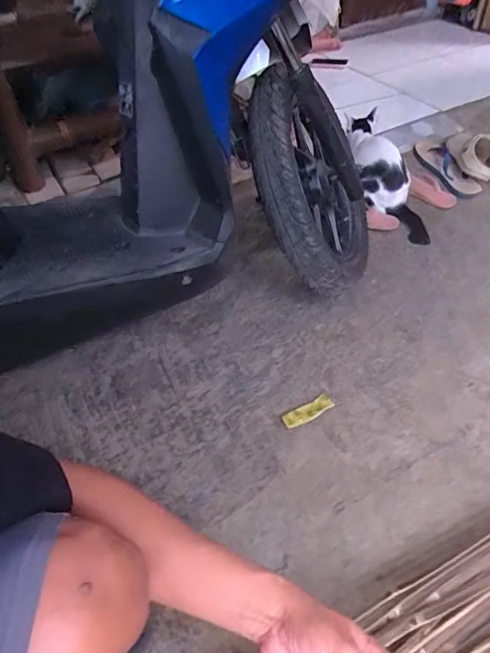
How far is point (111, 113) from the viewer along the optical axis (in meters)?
1.260

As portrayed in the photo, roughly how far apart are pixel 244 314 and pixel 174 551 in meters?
0.644

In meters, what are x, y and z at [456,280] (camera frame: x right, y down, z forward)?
(0.521, -0.113, 1.116)

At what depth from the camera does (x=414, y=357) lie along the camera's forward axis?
0.955m

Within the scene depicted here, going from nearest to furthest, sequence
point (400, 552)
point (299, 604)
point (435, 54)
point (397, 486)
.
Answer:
1. point (299, 604)
2. point (400, 552)
3. point (397, 486)
4. point (435, 54)

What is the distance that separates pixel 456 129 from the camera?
154.1cm

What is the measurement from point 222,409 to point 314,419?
0.580 feet

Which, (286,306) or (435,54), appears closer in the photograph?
(286,306)

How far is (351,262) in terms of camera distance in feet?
3.366

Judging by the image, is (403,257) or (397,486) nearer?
(397,486)

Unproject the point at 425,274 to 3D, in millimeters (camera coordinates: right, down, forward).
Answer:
(452, -130, 1130)

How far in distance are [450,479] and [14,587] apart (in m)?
0.698

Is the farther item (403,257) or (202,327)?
(403,257)

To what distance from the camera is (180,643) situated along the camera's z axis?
24.04 inches

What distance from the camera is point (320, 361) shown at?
94.5cm

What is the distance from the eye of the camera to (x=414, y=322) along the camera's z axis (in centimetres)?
101.5

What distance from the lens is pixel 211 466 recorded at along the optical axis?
791 mm

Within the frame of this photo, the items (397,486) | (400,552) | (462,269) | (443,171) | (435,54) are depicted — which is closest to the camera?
(400,552)

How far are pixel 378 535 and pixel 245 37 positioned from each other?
2.485 feet

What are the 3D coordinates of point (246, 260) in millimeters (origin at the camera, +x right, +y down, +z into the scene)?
(5, -167, 1151)

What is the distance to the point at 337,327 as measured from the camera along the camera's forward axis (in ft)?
3.318

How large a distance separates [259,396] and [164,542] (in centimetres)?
47.8

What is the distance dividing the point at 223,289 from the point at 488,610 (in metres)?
0.749
